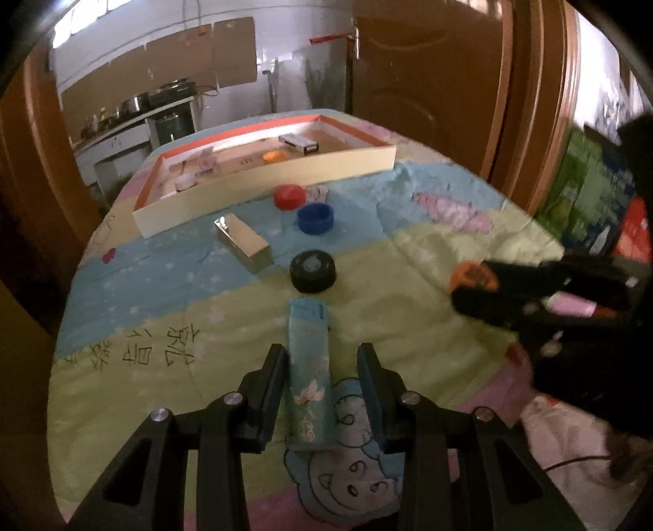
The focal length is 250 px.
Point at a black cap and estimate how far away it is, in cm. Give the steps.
Location: (313, 271)
Opposite edges: (290, 276), (335, 267)
Size in the image = sqrt((335 - 290)^2 + (276 - 267)^2) = 46 px
True size: about 2.9 cm
Depth = focal length * true size / size in the image = 250 * 2.9 / 46 = 15.8 cm
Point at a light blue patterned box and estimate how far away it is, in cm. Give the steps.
Location: (307, 367)
Opposite edges: (289, 374), (330, 373)
Size in the image = sqrt((330 - 289)^2 + (374 - 373)^2) = 41 px
True size: about 1.9 cm
Depth = focal length * true size / size in the image = 250 * 1.9 / 41 = 11.6 cm
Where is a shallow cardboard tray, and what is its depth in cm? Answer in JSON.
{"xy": [260, 179], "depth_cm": 22.6}
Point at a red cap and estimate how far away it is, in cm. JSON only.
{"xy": [289, 196], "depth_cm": 22.1}
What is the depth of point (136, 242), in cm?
20.4
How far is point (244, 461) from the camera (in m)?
0.093
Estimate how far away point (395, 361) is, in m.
0.127
